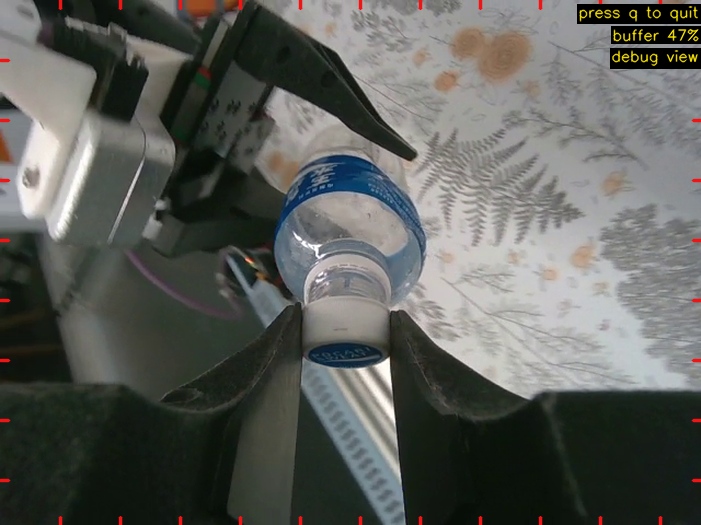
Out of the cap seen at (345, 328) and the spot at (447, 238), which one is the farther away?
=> The spot at (447, 238) is more distant.
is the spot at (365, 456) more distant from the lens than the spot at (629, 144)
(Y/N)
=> Y.
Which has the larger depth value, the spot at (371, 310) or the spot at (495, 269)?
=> That's the spot at (495, 269).
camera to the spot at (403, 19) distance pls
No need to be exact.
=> It's 18 inches away.
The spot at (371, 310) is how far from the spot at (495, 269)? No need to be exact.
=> Around 10 inches, point to point.
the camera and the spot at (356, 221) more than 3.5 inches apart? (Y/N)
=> Y.
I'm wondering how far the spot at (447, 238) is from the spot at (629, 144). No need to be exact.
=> The distance is about 6 inches.
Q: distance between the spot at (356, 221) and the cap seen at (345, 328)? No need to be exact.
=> roughly 2 inches
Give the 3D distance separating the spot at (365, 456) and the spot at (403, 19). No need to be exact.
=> roughly 18 inches
